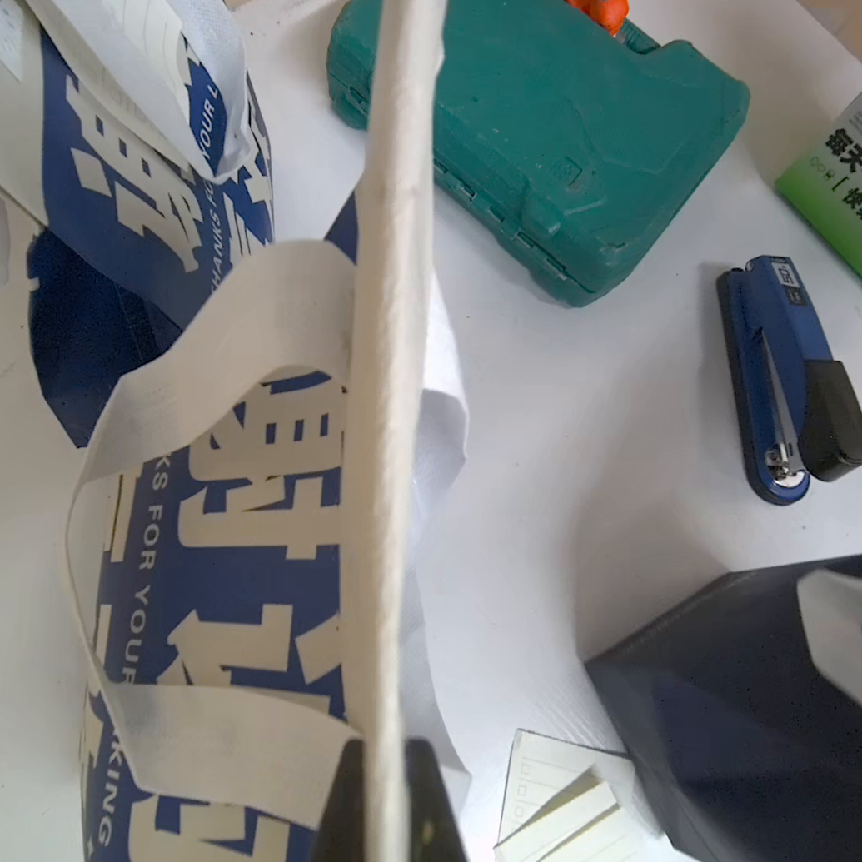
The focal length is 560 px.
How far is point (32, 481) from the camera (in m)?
0.308
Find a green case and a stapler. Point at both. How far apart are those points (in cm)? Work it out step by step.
Green case: pixel (587, 127), depth ~ 35.1 cm
Stapler: pixel (804, 431), depth ~ 32.9 cm
Offset in the image plane ~ 21.7 cm
Depth offset = 35.1 - 32.9 = 2.2 cm
Distance = sqrt(offset in the image plane**2 + depth offset**2) = sqrt(21.7**2 + 2.2**2) = 21.8 cm
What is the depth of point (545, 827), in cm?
29.7
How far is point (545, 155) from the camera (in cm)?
34.2
